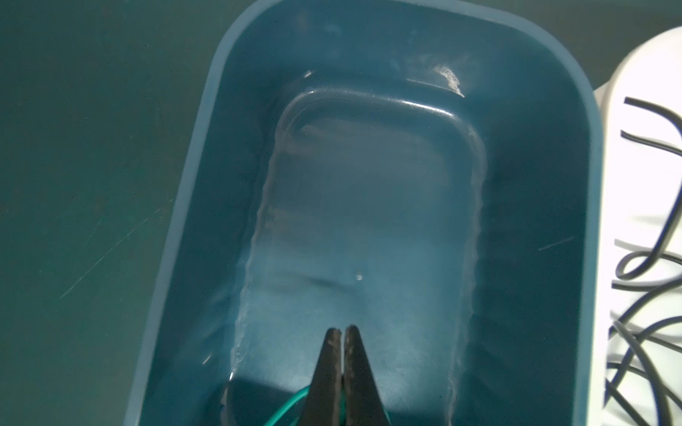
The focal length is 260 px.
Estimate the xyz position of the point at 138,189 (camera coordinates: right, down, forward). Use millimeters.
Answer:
(-131, -14, 166)

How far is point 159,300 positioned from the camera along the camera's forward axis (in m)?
0.10

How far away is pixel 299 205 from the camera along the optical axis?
6.42 inches

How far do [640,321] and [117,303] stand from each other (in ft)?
1.05

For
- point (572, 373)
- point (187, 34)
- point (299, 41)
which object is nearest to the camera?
point (572, 373)

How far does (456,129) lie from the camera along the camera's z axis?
165mm

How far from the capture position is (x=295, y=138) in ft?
0.54

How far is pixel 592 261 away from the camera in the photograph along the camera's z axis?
0.10 meters

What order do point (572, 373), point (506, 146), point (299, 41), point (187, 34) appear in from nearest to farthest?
point (572, 373) → point (299, 41) → point (506, 146) → point (187, 34)

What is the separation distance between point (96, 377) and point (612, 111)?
0.978 feet

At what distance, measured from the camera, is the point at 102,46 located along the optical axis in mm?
171

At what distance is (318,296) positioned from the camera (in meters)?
0.16

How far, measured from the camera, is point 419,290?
0.532 ft

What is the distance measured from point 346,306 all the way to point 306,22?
0.477 feet

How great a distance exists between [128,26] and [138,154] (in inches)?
3.43

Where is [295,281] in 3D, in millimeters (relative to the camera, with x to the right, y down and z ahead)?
(-28, 39, 161)

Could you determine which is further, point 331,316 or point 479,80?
point 331,316

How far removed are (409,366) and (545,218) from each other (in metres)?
0.11

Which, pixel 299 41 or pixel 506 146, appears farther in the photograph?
pixel 506 146

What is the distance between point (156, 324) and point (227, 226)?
0.158 ft

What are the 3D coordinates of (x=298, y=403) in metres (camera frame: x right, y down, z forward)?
(-0.025, 0.104, 0.157)

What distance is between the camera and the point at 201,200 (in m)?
0.11
